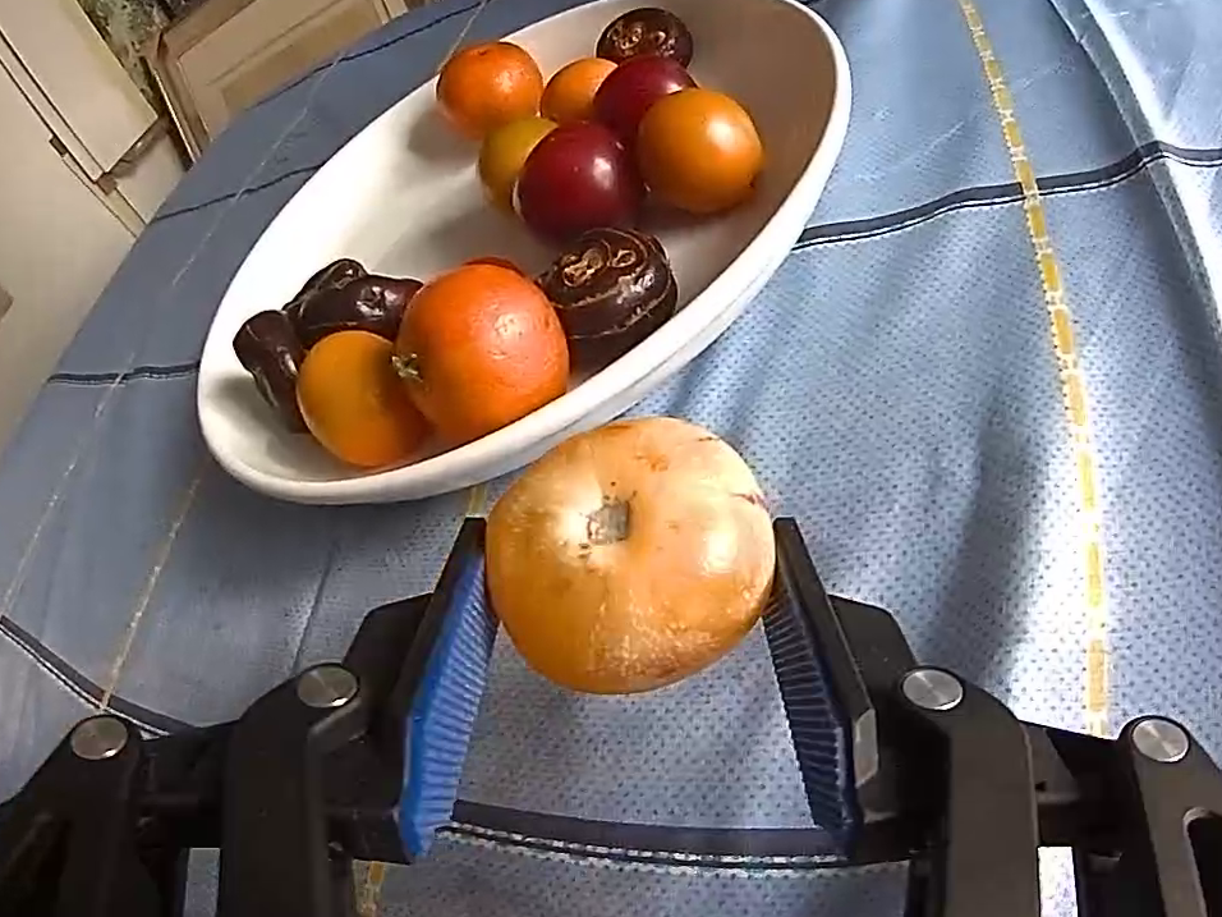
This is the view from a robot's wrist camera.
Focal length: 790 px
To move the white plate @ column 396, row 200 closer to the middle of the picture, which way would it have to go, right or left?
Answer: right
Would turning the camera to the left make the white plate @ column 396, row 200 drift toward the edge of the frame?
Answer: no
